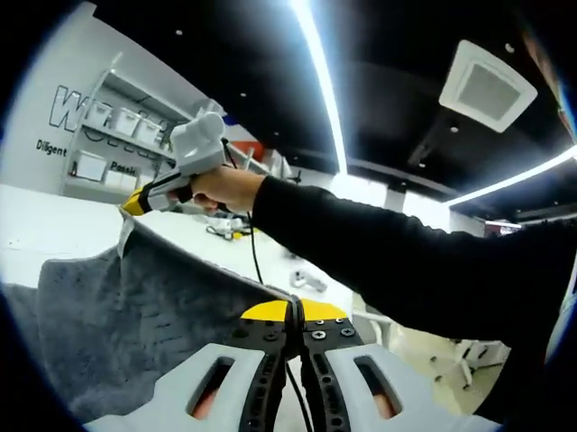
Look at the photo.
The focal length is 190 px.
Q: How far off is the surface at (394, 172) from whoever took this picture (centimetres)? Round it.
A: 436 centimetres
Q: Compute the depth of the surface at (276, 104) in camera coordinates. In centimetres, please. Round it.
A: 304 centimetres
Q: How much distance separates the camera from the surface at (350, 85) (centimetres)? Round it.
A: 215 centimetres
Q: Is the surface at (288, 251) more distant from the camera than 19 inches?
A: yes
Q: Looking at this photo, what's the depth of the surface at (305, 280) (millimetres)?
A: 609 millimetres
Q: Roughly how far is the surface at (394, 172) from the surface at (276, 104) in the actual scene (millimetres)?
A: 3338 millimetres
